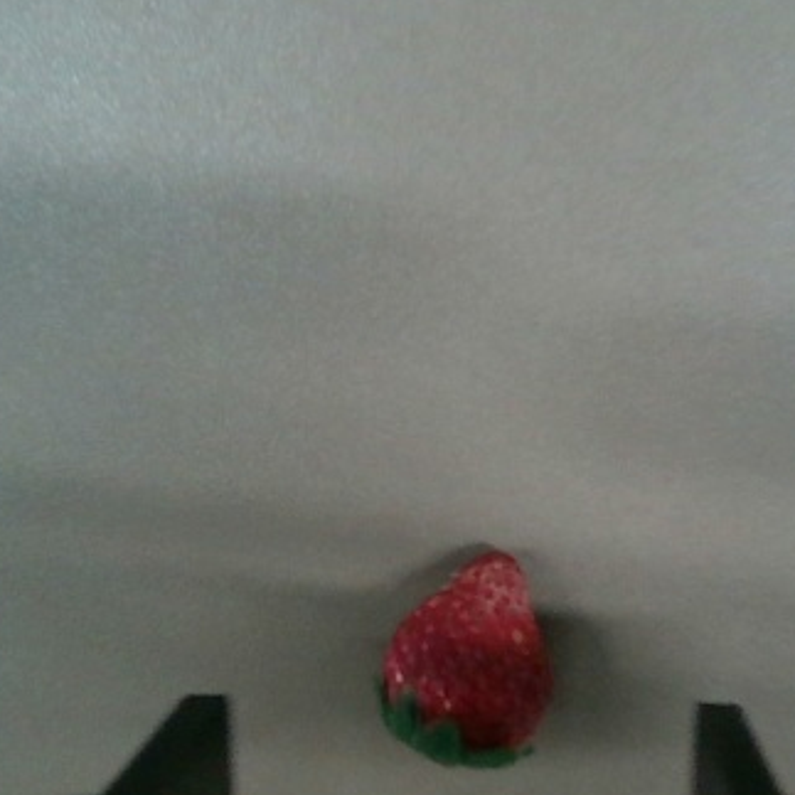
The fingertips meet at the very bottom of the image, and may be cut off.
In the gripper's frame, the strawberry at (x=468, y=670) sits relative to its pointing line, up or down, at 0.6in up.
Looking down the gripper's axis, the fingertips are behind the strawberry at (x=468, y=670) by 0.2in.
